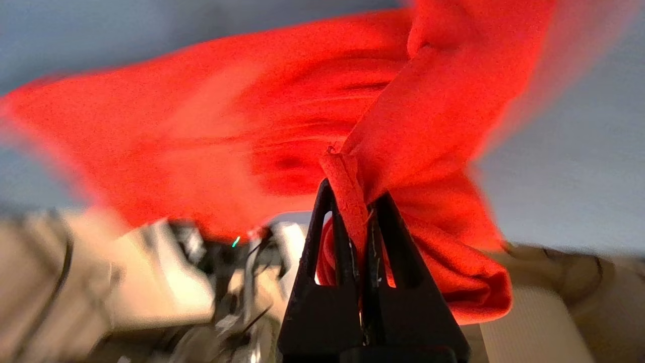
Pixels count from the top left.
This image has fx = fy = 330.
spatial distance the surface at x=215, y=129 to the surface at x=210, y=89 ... 3.7 cm
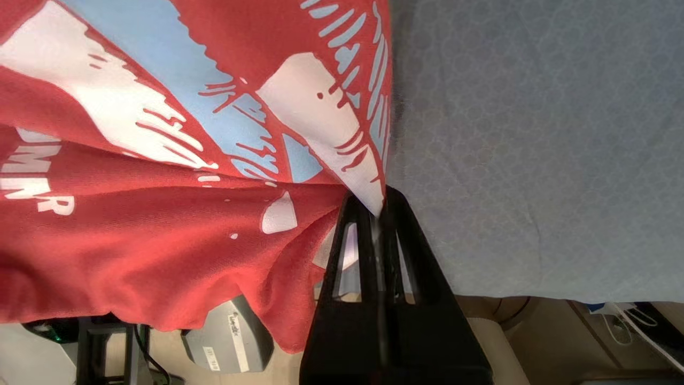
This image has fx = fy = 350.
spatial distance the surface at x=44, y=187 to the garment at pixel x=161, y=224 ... 4.2 cm
